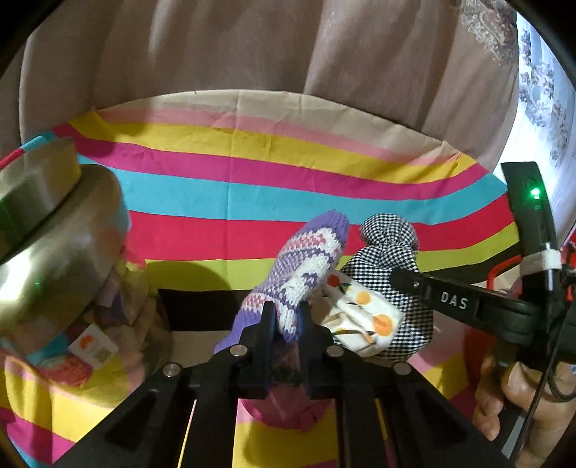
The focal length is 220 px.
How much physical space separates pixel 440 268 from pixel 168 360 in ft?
1.253

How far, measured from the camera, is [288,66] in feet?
0.859

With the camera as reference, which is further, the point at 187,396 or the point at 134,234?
the point at 134,234

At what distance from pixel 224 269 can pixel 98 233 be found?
167 mm

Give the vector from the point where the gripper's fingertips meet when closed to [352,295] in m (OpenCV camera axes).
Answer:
(0.061, 0.008, 0.057)

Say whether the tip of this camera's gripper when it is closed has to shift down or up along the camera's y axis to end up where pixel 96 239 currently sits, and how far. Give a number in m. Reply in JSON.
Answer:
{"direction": "up", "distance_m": 0.038}

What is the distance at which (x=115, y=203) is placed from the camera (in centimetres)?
9.0

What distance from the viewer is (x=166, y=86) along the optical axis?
23.1 cm

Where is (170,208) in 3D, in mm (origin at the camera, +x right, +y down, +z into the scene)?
(-154, -53, 269)

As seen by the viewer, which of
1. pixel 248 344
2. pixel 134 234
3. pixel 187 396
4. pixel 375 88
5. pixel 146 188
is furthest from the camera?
pixel 375 88

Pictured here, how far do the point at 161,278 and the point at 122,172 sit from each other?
0.179 metres

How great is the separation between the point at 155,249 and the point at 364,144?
37.8 cm

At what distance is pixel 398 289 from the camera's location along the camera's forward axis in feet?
0.556

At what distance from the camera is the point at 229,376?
0.065 metres

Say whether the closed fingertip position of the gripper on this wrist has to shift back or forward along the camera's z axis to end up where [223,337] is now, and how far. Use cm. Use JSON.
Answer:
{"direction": "forward", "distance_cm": 4.9}

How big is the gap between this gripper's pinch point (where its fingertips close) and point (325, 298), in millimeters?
64

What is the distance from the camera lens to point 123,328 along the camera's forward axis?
0.096 m

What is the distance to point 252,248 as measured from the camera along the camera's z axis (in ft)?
0.873

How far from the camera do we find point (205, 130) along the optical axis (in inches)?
11.36

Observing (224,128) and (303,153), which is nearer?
(224,128)

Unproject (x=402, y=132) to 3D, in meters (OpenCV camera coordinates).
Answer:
(0.235, -0.230, 0.353)

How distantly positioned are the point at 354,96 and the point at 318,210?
219 mm

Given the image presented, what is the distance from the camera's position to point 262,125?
1.009 ft

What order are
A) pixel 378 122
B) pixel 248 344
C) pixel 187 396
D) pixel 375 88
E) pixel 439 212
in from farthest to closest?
1. pixel 439 212
2. pixel 378 122
3. pixel 375 88
4. pixel 248 344
5. pixel 187 396

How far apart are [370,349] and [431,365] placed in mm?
98

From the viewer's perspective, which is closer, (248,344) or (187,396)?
(187,396)

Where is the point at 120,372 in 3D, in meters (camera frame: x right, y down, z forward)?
(-0.104, 0.079, 0.095)
